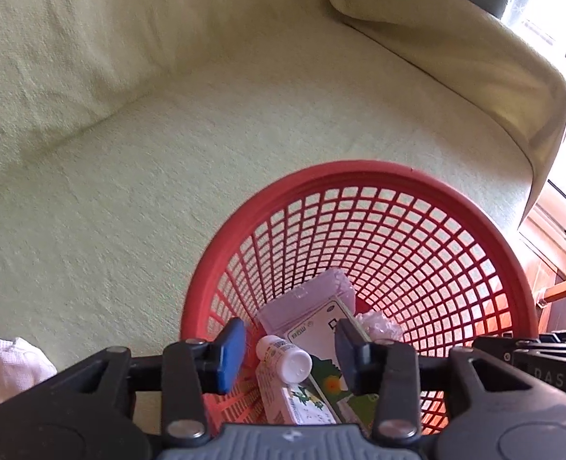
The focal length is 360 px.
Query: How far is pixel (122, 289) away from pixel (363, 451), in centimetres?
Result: roughly 34.9 centimetres
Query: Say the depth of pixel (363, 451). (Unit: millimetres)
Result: roughly 54 millimetres
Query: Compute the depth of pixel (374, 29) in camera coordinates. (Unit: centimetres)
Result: roughly 65.5 centimetres
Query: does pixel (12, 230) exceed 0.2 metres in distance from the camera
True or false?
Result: true
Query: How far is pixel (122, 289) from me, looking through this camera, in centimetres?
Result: roughly 34.9 centimetres
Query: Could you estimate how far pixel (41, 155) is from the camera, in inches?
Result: roughly 15.9 inches
